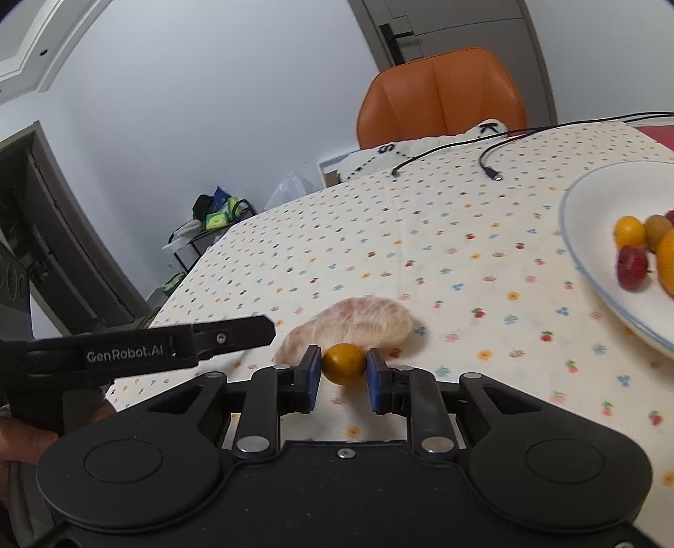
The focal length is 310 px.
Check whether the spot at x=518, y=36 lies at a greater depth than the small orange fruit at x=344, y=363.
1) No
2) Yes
2) Yes
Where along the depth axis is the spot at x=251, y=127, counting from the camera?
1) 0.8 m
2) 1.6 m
2) 1.6 m
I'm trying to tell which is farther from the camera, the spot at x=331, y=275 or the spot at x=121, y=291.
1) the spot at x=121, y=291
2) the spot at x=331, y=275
1) the spot at x=121, y=291
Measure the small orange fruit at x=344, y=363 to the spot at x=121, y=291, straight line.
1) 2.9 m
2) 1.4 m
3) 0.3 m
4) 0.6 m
1) 2.9 m
